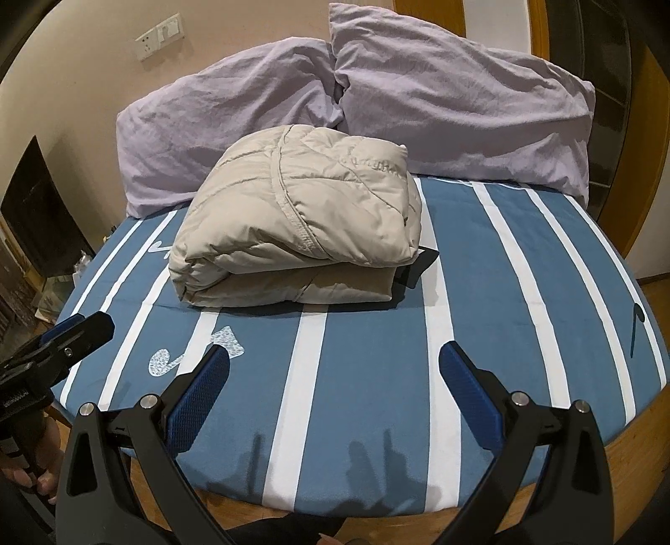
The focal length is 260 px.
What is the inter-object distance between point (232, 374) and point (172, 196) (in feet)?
1.573

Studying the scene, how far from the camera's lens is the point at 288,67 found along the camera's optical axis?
14.67 inches

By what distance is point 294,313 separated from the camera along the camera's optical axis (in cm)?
27.6

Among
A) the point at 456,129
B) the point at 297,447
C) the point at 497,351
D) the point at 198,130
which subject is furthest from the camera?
the point at 198,130

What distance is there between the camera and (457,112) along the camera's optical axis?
35.0cm

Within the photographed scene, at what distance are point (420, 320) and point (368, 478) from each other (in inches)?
6.31

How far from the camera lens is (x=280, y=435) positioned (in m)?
0.187

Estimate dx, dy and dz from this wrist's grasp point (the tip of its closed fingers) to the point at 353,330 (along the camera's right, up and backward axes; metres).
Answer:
(0.018, -0.022, -0.124)

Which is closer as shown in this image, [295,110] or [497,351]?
[497,351]

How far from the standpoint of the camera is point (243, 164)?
288mm

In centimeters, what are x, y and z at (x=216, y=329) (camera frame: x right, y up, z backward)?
(-13.6, -6.6, -27.2)

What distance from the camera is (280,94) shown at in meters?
0.406

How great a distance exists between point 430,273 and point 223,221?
23.2 centimetres

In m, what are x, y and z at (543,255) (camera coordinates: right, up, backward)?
(0.299, 0.024, -0.279)

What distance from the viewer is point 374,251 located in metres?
0.223

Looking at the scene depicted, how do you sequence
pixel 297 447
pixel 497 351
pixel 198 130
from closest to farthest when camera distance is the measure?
pixel 297 447, pixel 497 351, pixel 198 130

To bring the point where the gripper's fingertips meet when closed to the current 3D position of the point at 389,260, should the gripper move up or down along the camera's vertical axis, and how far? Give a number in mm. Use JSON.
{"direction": "up", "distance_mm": 47}

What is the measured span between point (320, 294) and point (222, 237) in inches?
4.37

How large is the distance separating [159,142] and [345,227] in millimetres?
520

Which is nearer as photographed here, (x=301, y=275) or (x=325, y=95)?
(x=301, y=275)

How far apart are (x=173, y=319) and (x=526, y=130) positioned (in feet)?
2.211

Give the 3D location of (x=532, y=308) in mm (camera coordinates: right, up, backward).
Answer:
(228, -41, -231)

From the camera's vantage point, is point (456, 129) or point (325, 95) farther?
point (325, 95)

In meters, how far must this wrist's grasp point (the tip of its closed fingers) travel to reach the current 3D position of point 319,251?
0.112

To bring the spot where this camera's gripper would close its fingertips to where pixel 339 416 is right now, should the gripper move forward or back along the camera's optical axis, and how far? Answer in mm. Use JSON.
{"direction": "forward", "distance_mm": 66}

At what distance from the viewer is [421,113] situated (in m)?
0.361

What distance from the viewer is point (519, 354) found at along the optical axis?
0.200 metres
